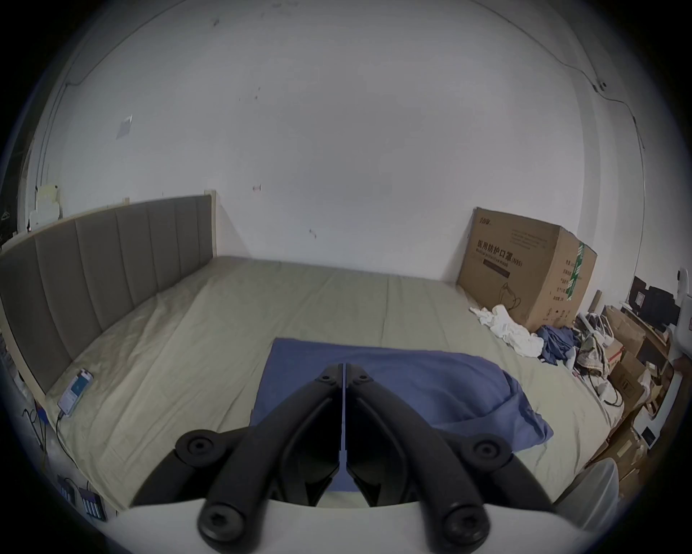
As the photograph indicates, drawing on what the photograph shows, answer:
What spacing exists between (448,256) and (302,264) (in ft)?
2.866

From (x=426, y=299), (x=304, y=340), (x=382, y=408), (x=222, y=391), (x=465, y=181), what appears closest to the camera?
(x=382, y=408)

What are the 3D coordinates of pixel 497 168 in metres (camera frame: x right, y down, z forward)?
(0.958, -0.689, 0.937)

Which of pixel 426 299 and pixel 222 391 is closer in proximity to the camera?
pixel 222 391

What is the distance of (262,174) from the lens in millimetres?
948

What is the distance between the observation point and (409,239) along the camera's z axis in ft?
3.643

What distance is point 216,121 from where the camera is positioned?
0.793 meters

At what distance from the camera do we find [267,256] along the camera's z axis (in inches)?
43.95

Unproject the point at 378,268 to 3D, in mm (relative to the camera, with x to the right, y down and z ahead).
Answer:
(187, -51, 1164)

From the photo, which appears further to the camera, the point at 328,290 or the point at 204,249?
the point at 204,249

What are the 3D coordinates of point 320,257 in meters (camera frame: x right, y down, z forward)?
(-0.139, -0.114, 1.130)

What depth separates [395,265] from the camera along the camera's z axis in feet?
3.808

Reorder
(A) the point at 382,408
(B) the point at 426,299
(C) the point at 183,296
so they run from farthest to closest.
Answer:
(B) the point at 426,299 → (C) the point at 183,296 → (A) the point at 382,408

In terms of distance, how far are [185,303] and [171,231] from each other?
339 millimetres

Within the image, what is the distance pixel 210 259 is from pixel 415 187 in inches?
47.54

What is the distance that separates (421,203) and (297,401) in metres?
1.155

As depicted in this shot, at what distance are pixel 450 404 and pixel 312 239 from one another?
973 mm

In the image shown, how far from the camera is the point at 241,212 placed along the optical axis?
39.98 inches

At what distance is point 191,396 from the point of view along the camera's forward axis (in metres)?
0.285

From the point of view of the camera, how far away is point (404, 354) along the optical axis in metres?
0.512

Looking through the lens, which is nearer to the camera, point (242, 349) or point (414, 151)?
point (242, 349)

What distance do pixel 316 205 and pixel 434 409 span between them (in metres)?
1.004

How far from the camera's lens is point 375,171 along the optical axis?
96.6cm
